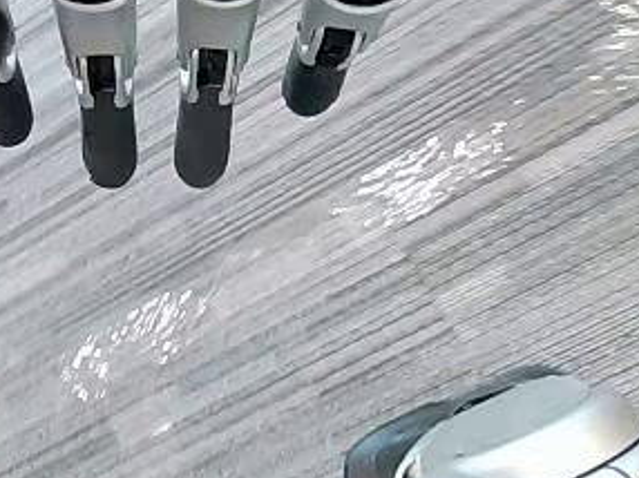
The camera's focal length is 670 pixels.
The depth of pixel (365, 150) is 23.2 inches.
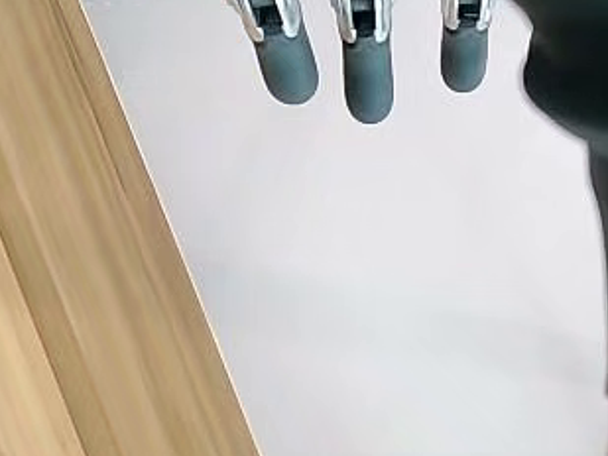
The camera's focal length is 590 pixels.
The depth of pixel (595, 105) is 1.9 inches.
